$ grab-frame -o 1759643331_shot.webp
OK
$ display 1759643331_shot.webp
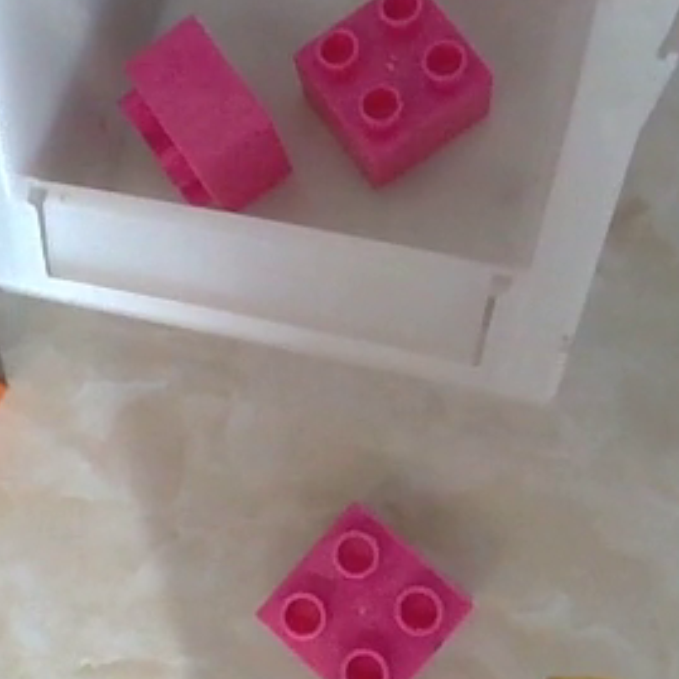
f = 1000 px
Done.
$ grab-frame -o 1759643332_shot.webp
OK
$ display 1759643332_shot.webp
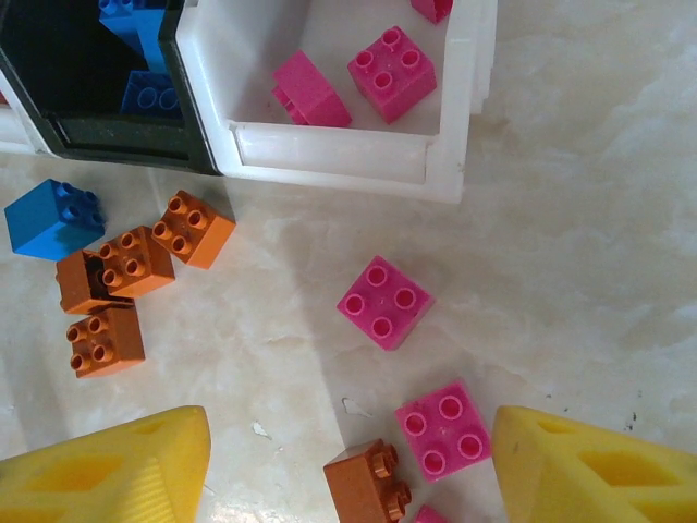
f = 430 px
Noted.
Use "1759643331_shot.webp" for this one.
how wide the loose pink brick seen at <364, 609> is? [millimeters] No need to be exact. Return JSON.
{"estimate_mm": 31}

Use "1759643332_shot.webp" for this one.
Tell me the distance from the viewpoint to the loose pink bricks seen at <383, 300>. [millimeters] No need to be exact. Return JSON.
{"estimate_mm": 191}

